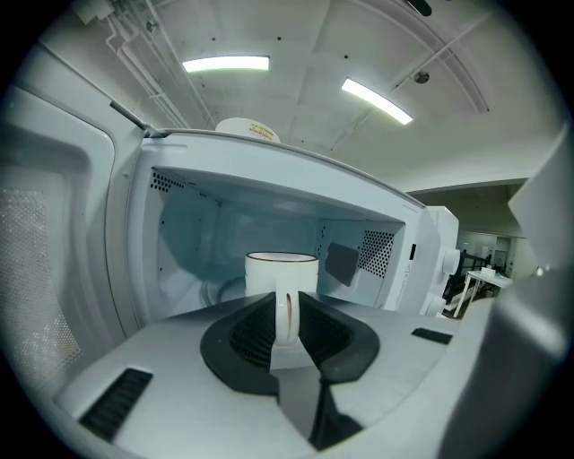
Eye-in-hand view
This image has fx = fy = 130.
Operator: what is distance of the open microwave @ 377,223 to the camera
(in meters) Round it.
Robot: The camera is 0.19 m from the open microwave @ 377,223.
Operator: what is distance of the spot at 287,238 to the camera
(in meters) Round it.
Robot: The camera is 0.38 m from the spot at 287,238.
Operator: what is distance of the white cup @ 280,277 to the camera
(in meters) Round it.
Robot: The camera is 0.11 m from the white cup @ 280,277.
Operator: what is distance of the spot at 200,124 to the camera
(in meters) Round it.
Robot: The camera is 2.91 m from the spot at 200,124.
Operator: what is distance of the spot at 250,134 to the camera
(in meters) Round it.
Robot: The camera is 0.14 m from the spot at 250,134.
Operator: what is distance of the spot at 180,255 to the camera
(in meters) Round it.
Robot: The camera is 0.18 m from the spot at 180,255.
